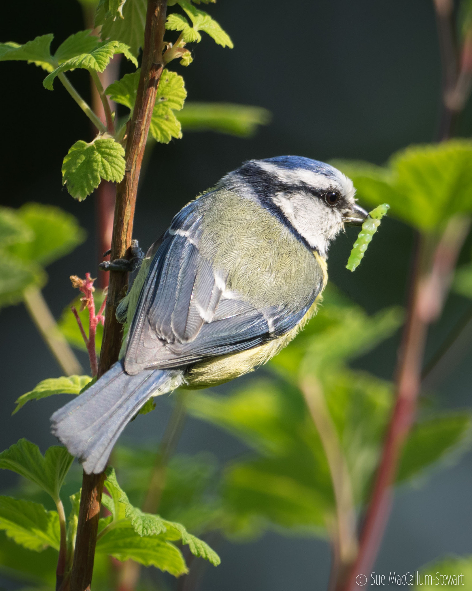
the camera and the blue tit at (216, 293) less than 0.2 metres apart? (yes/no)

No

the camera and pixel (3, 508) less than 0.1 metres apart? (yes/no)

No

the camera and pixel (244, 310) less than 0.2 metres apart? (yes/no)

No

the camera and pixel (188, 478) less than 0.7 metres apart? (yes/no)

Yes

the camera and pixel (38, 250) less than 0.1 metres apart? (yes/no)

No

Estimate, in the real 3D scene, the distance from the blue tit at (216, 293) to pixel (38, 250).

11.5 centimetres

